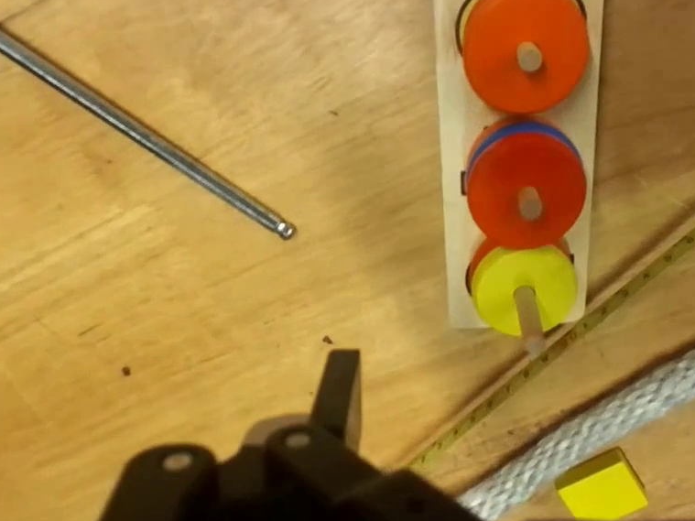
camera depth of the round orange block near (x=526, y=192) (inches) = 8
